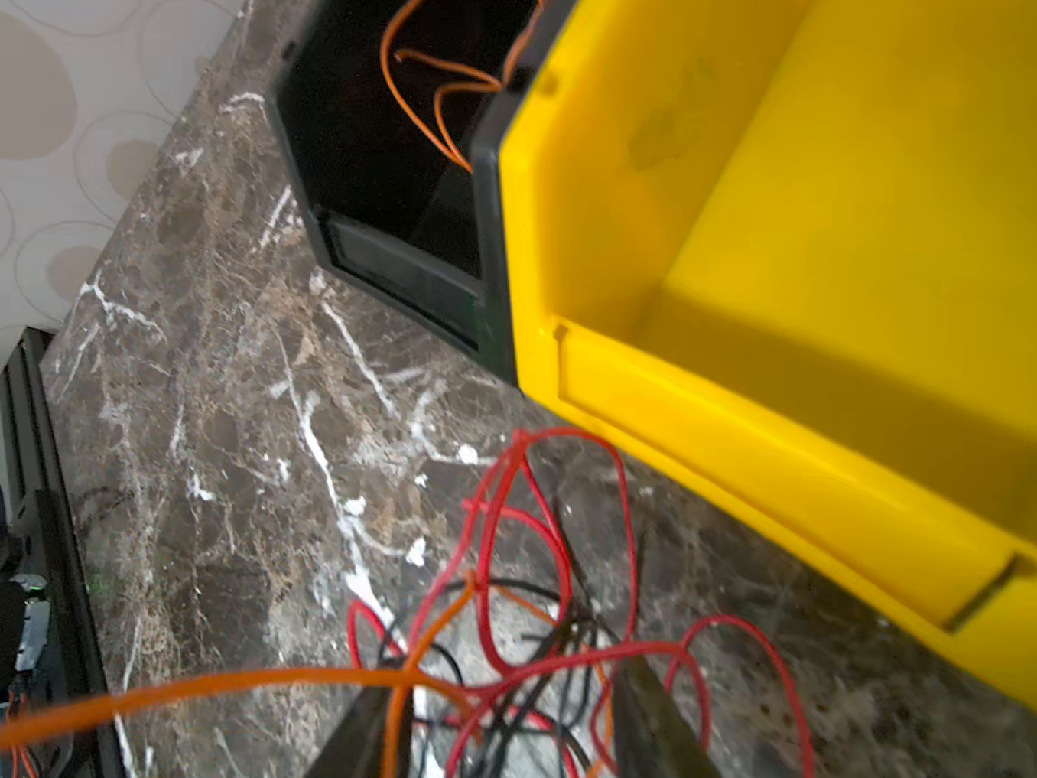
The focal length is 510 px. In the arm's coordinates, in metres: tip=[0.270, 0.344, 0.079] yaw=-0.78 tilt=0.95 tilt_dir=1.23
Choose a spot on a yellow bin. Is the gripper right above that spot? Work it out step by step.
Yellow bin: pixel (876, 165)
Going straight down, the gripper lands at: (623, 649)
Gap right in the image: about 0.085 m
Gap up in the image: about 0.117 m
Image right, in the arm's axes = (cos(yaw), sin(yaw)) = (cos(-0.78), sin(-0.78)) = (0.711, -0.703)
Image up, in the arm's axes = (-sin(yaw), cos(yaw)) = (0.703, 0.711)
Move = gap right * image right + gap up * image up = 0.085 * (0.711, -0.703) + 0.117 * (0.703, 0.711) = (0.143, 0.023) m
Goal = tip + move = (0.270, 0.344) + (0.143, 0.023) = (0.413, 0.367) m
Length of the move = sqrt(0.143^2 + 0.023^2) = 0.145 m
Lined up (within 0.02 m)? 0.145 >= 0.02, so no
